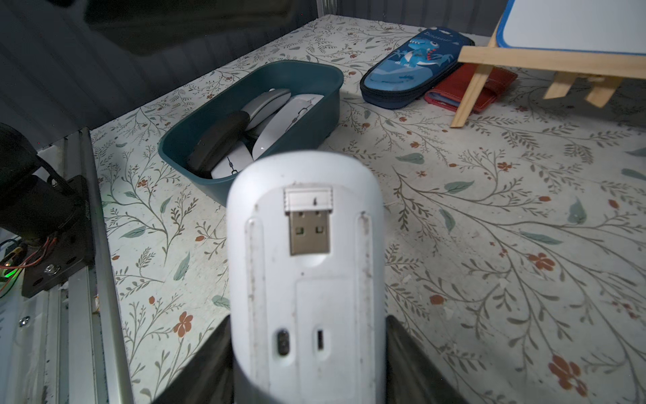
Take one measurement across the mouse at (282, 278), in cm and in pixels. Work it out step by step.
Real size ≈ 4.7 cm
Opposite edges: (228, 280), (383, 276)
Apparent size = √((383 - 228)² + (280 - 276)²) = 155 px
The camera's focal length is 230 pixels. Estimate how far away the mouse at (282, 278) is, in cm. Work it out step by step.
Depth = focal length · real size / apparent size = 230 · 4.7 / 155 = 7.0 cm
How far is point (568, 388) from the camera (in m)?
0.144
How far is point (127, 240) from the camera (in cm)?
28.4
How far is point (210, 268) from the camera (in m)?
0.240
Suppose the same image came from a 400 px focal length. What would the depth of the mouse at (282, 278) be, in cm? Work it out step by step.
Depth = focal length · real size / apparent size = 400 · 4.7 / 155 = 12.1 cm
